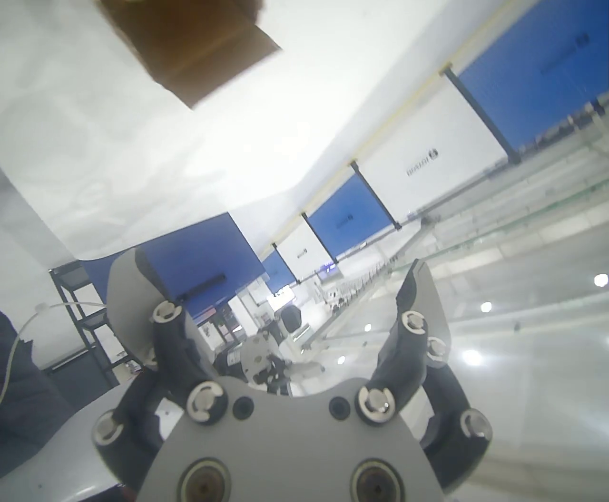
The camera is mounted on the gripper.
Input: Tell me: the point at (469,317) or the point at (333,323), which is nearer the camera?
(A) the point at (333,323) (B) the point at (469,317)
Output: B
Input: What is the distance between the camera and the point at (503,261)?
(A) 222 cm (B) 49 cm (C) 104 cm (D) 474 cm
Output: D
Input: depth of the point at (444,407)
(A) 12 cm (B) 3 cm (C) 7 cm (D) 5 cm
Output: C
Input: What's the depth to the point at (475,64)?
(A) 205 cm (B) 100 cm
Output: A
